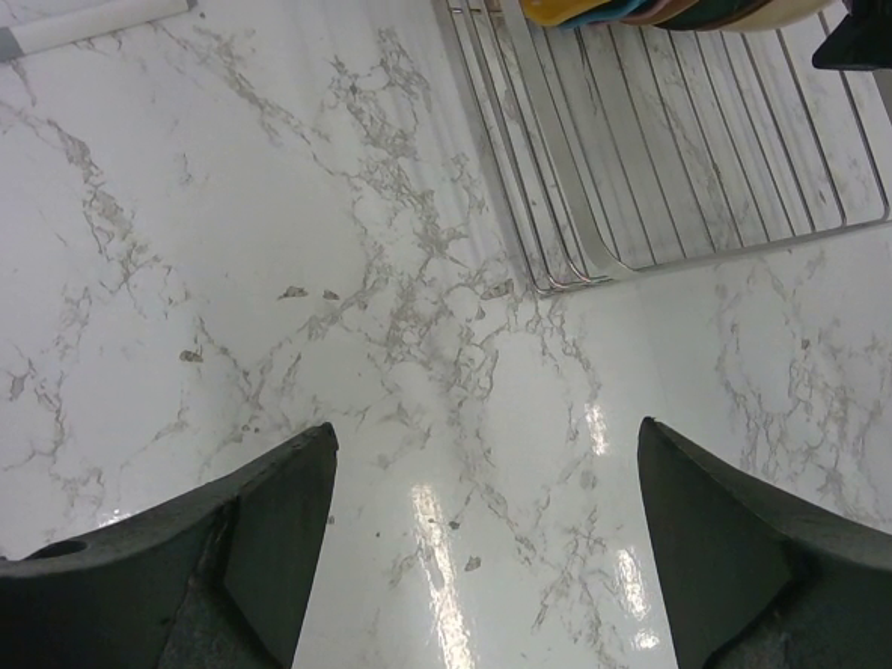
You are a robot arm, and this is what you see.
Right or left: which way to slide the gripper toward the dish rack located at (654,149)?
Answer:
right
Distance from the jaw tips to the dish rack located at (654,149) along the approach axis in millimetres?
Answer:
343 millimeters
